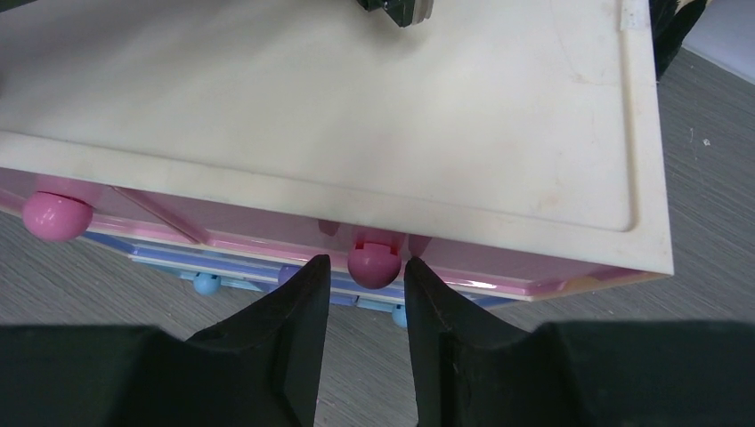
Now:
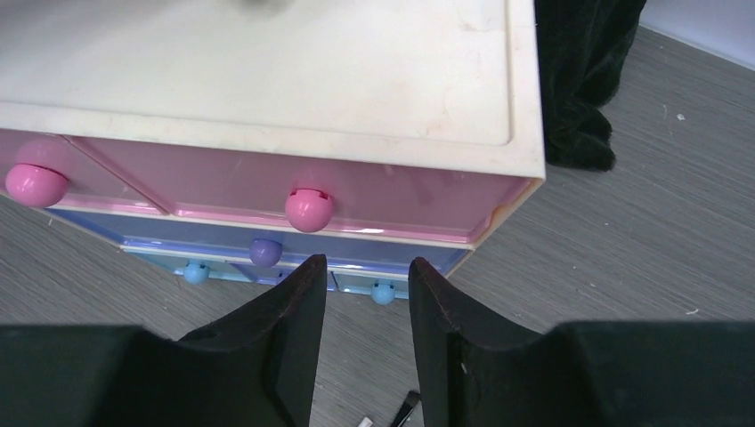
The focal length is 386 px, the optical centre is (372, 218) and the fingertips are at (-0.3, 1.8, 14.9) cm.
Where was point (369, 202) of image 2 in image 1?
[439, 254]
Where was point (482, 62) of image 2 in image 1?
[596, 123]
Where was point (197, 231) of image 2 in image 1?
[225, 256]
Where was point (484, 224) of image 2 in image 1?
[558, 286]
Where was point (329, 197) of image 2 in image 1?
[399, 252]
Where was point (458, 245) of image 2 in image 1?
[515, 296]
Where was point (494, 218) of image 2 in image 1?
[573, 284]
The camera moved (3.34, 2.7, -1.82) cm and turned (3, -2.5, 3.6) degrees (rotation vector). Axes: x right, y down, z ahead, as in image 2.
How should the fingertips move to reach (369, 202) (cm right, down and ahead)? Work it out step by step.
In image 1: (439, 254)
Lens distortion: small
With the camera's turn undone = (439, 254) rotated by (-3, 2.5, -3.6) degrees = (460, 270)
Parallax in x = 460 - 369 = 91 px
Pixels from centre = 460 - 372 = 88 px
Depth = (focal length × move right - pixels from centre × move ahead) / parallax = (386 × 3.34 - 88 × (-1.82)) / 91 = (1289.24 - (-160.16)) / 91 = 1449.4 / 91 = 15.9 cm
Right of the camera = (x - centre x) × depth / focal length = (369 - 372) × 15.9 / 386 = -0.1 cm
Down from the camera = (y - centre y) × depth / focal length = (202 - 218) × 15.9 / 386 = -0.7 cm
Offset = (right, down, depth) - fingertips = (-0.1, -0.7, 15.9) - (-0.3, 1.8, 14.9) = (0.2, -2.5, 1.0) cm
Between the fingers? no
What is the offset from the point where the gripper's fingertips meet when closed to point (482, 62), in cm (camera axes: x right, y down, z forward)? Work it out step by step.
In image 1: (596, 123)
Lens distortion: small
With the camera's turn undone = (596, 123) rotated by (-3, 2.5, -3.6) degrees = (610, 127)
Parallax in x = 610 - 482 = 128 px
Pixels from centre = 610 - 372 = 238 px
Depth = (focal length × move right - pixels from centre × move ahead) / parallax = (386 × 3.34 - 238 × (-1.82)) / 128 = (1289.24 - (-433.16)) / 128 = 1722.4 / 128 = 13.5 cm
Right of the camera = (x - centre x) × depth / focal length = (482 - 372) × 13.5 / 386 = 3.8 cm
Down from the camera = (y - centre y) × depth / focal length = (62 - 218) × 13.5 / 386 = -5.5 cm
Offset = (right, down, depth) - fingertips = (3.8, -5.5, 13.5) - (-0.3, 1.8, 14.9) = (4.1, -7.3, -1.4) cm
Between the fingers? no
